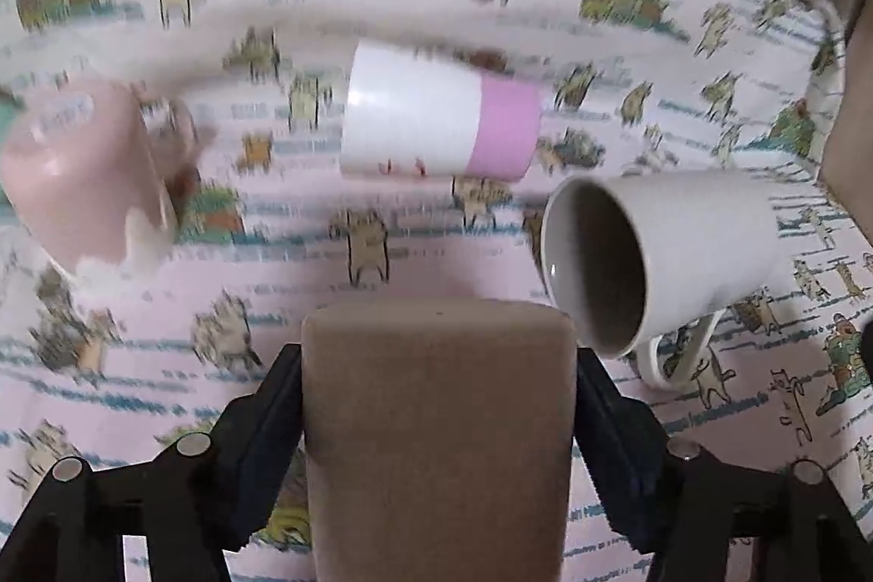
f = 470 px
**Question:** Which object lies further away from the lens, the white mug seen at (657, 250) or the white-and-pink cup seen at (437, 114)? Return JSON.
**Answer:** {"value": "white-and-pink cup"}

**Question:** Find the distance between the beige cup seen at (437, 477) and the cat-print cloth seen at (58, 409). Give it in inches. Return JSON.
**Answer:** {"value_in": 7.9}

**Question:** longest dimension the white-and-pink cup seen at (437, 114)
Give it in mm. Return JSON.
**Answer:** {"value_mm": 106}

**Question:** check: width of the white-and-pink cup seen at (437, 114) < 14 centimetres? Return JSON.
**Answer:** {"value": true}

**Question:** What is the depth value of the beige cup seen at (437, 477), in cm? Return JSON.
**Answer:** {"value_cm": 8.6}

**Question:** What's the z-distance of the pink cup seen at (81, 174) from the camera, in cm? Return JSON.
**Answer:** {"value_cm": 15.6}

